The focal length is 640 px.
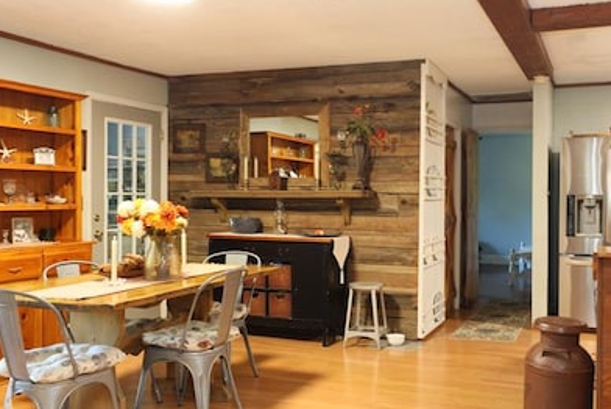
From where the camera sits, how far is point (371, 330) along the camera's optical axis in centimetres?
538

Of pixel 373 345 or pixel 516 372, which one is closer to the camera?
pixel 516 372

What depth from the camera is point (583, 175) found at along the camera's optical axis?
5524 mm

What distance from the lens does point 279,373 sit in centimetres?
452

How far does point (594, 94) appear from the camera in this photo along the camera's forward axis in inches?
242

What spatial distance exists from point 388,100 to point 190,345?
2.85 metres

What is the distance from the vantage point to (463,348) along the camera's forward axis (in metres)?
5.08

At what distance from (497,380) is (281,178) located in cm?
265

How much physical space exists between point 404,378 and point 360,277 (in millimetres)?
1379

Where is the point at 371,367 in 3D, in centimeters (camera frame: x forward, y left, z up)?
(463, -48, -117)

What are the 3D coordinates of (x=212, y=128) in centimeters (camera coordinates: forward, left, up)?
(622, 86, 72)

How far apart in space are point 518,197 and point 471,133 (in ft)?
13.2

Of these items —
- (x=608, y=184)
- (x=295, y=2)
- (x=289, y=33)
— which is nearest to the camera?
(x=295, y=2)

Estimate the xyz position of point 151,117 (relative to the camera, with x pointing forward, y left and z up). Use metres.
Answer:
(6.22, 1.42, 0.81)

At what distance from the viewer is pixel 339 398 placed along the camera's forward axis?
3.95 m

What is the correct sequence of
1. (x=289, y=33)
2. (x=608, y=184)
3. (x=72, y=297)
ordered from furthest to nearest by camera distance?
(x=608, y=184) > (x=289, y=33) > (x=72, y=297)

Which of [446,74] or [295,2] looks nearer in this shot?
[295,2]

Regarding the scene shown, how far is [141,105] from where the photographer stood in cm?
604

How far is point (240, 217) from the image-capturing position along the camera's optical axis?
601cm

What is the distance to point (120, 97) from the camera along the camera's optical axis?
5792 mm

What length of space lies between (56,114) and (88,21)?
4.03 ft

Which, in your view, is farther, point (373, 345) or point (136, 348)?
point (373, 345)

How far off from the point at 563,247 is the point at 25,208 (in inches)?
176
